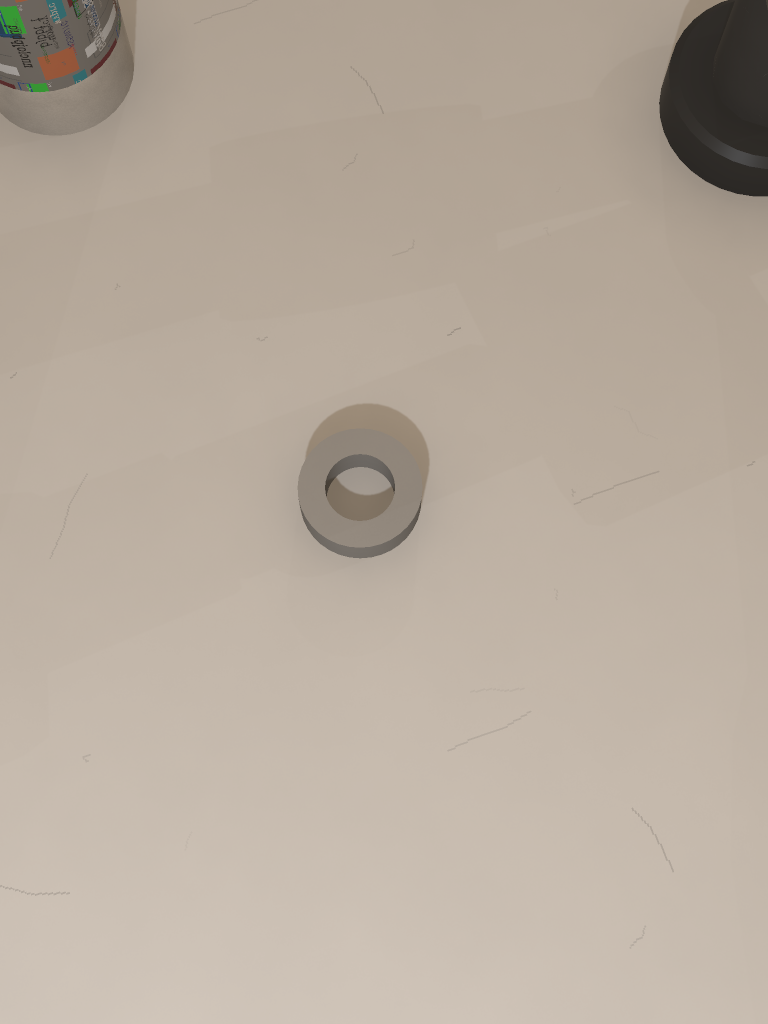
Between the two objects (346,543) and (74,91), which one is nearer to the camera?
(346,543)

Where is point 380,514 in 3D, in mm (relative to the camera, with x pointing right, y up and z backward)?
(-2, -1, -685)

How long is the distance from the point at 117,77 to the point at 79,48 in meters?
0.046

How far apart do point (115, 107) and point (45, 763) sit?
0.330 meters

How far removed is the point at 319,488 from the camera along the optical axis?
2.258 feet

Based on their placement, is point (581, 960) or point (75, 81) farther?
point (75, 81)

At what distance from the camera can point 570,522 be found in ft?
2.309

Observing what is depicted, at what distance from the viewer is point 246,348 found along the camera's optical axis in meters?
0.728

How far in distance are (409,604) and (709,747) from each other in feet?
0.489

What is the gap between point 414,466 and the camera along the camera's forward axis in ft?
2.268

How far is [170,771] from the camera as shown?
0.671m

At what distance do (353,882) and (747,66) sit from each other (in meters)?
0.409

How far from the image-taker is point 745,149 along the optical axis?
2.362 ft

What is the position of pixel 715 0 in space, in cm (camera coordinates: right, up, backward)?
(17.2, 26.6, -78.4)

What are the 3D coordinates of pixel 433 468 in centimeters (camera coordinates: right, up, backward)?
(2.3, 2.1, -71.1)

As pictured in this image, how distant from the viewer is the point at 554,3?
2.569 ft

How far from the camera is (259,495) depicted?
0.707 m

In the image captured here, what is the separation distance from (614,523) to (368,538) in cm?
11.7

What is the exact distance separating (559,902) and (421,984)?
6.9cm

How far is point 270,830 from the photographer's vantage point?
2.177ft
